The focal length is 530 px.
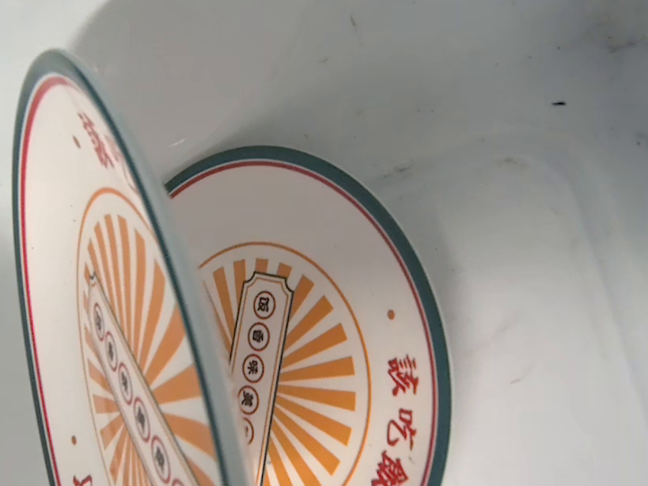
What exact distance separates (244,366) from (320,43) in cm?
11.3

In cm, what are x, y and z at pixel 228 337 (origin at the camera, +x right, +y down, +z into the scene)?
(-3.9, 3.5, 20.7)

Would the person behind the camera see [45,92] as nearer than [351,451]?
Yes

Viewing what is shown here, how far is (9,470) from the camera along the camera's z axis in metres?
0.21

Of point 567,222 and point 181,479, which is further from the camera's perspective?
point 567,222

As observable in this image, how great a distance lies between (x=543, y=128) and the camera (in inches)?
7.26

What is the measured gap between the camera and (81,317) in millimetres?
156

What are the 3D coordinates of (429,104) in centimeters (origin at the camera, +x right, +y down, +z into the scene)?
(3.5, -4.5, 19.9)

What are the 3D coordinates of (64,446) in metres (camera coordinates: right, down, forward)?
(-0.090, 0.066, 0.171)

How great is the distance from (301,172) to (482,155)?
0.200ft

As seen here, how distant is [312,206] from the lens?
19.2cm

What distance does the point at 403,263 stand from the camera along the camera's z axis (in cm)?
18.1

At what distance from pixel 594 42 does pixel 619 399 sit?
9.9cm

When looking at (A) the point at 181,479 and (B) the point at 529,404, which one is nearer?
(A) the point at 181,479

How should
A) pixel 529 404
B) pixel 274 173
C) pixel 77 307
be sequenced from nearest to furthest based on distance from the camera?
pixel 77 307
pixel 529 404
pixel 274 173

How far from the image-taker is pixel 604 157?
175 mm

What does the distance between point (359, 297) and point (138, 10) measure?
110 mm

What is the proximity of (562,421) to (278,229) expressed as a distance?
0.11m

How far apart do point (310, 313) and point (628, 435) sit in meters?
0.10

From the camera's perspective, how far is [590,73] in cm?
17.9

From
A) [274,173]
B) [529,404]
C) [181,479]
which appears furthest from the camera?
[274,173]

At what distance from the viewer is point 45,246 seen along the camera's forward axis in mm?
158

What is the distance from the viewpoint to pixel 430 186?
201mm
